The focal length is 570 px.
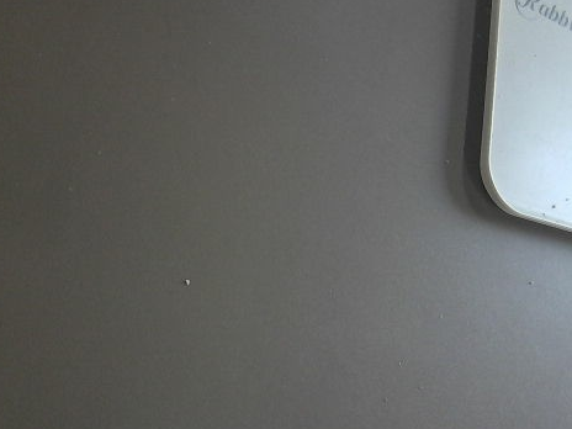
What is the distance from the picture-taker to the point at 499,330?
0.382 metres

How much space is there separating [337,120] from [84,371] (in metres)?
0.195

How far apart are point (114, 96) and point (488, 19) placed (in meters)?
0.278

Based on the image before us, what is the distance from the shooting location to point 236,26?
322mm

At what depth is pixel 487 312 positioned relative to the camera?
1.242ft

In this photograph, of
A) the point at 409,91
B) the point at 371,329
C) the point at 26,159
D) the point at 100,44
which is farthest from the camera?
the point at 409,91

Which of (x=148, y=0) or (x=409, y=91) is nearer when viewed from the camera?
(x=148, y=0)

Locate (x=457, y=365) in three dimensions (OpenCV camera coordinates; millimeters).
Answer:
(109, 96, 362)

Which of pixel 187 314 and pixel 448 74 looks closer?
pixel 187 314

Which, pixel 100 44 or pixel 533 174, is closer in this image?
pixel 100 44

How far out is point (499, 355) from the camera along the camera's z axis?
379 mm

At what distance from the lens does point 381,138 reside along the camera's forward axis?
0.357 m

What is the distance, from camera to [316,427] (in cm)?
31.3

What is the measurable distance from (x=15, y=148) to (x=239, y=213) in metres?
0.112

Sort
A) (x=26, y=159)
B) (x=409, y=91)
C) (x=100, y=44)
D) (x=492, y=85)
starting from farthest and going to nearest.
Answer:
(x=492, y=85) > (x=409, y=91) > (x=100, y=44) > (x=26, y=159)

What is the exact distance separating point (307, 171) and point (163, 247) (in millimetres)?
94

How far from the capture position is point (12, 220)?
260mm

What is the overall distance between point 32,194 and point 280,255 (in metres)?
0.128

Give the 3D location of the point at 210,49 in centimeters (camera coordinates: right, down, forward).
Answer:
(-4.1, -9.0, 31.3)

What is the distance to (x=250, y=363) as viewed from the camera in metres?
0.302

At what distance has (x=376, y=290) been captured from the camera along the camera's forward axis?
1.123 feet

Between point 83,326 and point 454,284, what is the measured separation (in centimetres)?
22.6

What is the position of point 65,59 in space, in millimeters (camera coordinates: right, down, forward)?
(-106, -75, 279)
